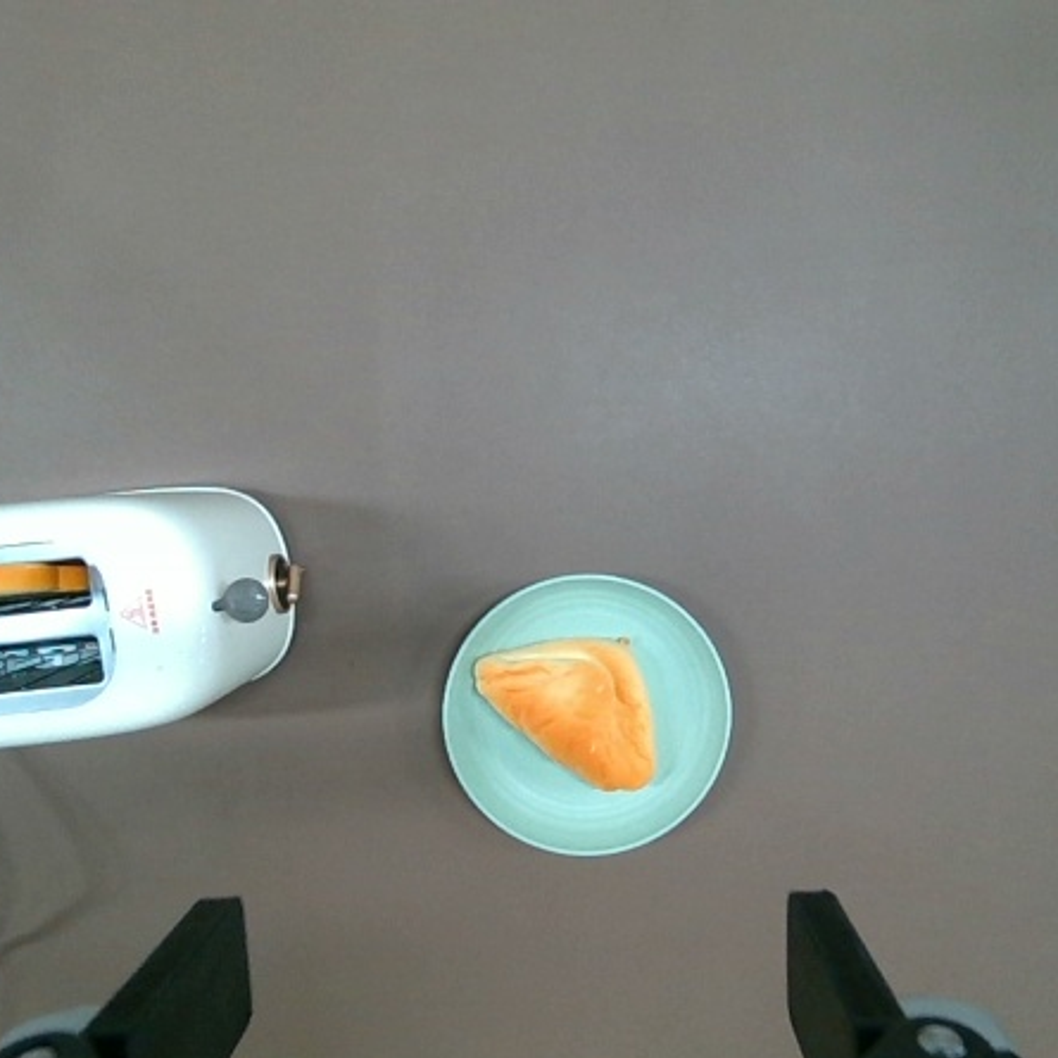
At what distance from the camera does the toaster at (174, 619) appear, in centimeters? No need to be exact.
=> 48 centimeters.
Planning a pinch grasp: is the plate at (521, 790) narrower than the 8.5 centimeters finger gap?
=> Nope.
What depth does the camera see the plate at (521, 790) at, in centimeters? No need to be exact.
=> 65 centimeters.
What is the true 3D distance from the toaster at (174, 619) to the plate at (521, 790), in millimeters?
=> 275 millimeters.
